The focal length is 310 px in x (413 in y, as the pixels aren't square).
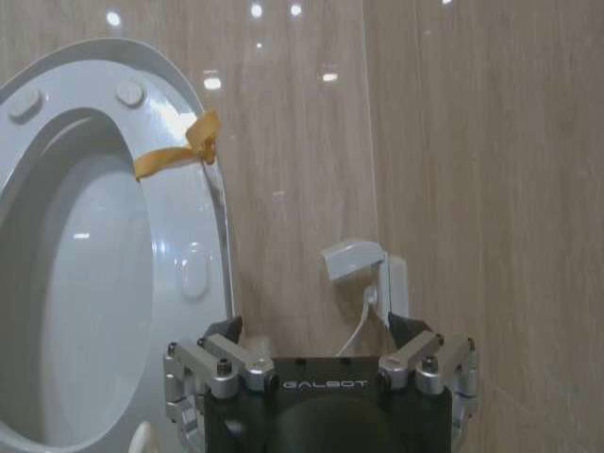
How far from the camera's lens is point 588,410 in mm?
256

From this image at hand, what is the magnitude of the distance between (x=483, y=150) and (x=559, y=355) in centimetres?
18.1

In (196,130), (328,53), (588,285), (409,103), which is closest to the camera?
(588,285)

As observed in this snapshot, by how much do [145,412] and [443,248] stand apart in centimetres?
41.6

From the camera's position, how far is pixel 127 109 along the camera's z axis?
384mm

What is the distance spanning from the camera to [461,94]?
0.398 m

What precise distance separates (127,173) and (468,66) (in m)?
0.469

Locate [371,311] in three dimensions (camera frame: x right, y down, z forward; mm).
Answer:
(140, 130, 641)

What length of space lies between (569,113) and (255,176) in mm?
540

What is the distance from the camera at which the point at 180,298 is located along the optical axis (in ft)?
1.070

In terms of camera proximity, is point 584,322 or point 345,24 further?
point 345,24

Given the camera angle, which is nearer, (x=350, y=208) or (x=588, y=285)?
(x=588, y=285)

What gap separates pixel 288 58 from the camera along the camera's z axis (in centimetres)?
70.2

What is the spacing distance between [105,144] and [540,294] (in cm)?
54.3

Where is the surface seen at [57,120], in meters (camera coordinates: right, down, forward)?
(-0.322, -0.106, 0.390)

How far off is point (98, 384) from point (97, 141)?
24.5 cm

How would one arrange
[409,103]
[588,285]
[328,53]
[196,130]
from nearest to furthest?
1. [588,285]
2. [196,130]
3. [409,103]
4. [328,53]

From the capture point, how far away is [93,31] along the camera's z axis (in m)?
0.691

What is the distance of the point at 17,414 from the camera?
0.348m

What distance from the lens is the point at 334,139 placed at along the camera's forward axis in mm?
689

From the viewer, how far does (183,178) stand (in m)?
0.364

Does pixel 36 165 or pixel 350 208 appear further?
pixel 350 208

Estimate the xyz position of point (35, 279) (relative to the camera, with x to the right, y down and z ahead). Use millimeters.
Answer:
(-346, 49, 383)
